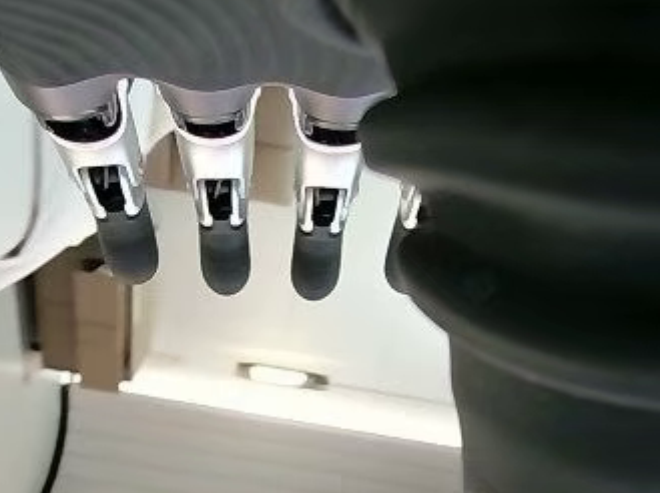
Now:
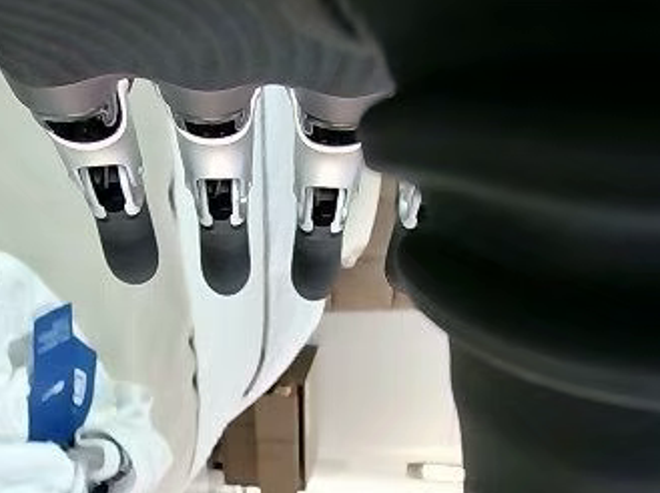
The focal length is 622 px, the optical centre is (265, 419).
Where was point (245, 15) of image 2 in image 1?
on the gripper
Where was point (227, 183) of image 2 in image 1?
on the gripper
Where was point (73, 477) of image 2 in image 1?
out of view
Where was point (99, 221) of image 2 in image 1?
on the gripper
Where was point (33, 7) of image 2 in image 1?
on the gripper
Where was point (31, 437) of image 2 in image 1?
out of view
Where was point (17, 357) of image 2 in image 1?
out of view
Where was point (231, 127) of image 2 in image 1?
on the gripper
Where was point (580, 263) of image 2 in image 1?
on the gripper
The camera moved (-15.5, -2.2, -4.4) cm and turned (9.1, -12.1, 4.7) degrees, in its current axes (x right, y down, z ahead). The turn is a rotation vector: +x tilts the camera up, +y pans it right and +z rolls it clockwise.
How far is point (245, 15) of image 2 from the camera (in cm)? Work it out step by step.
Same point in image 1: it moves with the camera, so can't triangulate
Depth by eye ≈ 6.7 cm
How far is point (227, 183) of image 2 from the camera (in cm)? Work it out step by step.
Same point in image 1: it moves with the camera, so can't triangulate
Depth by eye ≈ 14.6 cm
